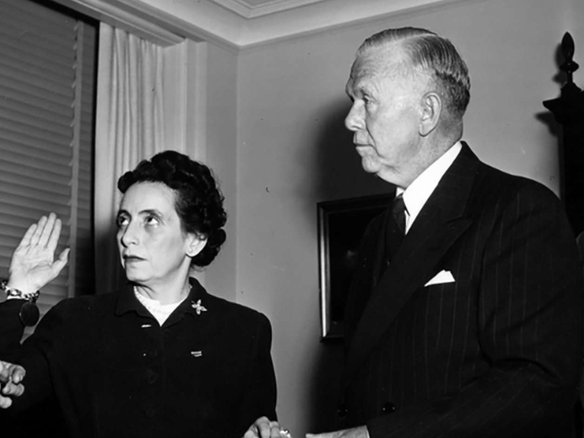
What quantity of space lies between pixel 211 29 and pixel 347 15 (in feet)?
3.01

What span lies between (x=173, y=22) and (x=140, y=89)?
470 millimetres

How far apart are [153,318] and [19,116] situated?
275 cm

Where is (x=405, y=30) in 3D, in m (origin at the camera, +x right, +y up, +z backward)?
(0.31, 0.52, -2.49)

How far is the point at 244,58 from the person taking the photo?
21.1 feet

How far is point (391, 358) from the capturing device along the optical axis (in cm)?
222

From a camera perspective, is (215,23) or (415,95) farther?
(215,23)

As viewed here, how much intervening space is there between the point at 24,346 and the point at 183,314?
51cm

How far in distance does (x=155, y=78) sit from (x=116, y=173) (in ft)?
2.51

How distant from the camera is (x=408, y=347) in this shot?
7.17 feet

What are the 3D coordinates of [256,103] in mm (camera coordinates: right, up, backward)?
(-249, 807, -6327)

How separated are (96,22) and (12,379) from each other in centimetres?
391

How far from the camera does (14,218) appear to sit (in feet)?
16.9

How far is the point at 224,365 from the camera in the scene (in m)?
2.91

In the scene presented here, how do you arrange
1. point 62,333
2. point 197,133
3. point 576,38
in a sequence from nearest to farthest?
point 62,333
point 576,38
point 197,133

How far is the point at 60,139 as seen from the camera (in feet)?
18.0

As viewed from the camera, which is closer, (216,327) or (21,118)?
(216,327)

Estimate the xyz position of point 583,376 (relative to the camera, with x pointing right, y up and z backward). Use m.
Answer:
(0.80, -0.43, -2.47)

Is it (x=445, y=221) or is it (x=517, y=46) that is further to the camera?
(x=517, y=46)

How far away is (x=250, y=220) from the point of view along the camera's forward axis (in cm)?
621

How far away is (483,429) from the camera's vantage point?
196 centimetres

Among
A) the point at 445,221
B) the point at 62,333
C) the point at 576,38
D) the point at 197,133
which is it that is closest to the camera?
the point at 445,221

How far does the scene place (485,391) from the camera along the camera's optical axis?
1.98 m
